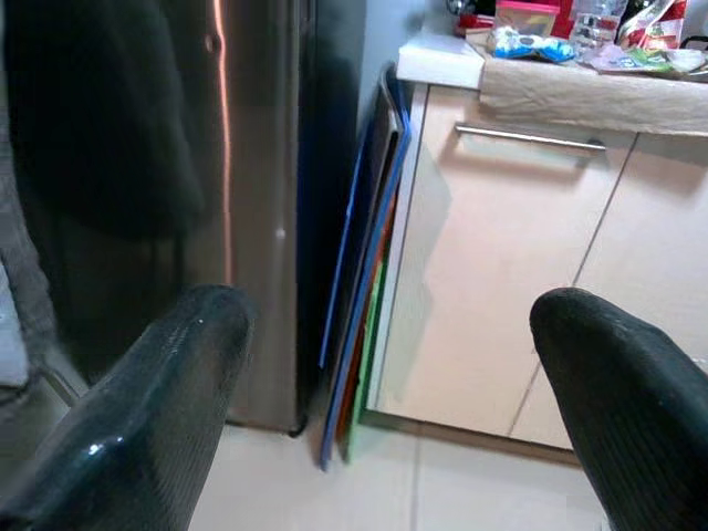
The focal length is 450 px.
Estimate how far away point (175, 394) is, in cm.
6.4
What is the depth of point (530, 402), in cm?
85.0
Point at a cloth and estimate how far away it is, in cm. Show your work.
Location: (639, 104)
Edges: (592, 126), (597, 73)
Size in pixels = √((597 − 592)² + (126 − 73)²) = 53 px
Real size ≈ 6.2 cm
Distance from the camera = focal length × real size ÷ size in pixels = 450 × 6.2 ÷ 53 = 52.6 cm
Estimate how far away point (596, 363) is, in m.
0.08
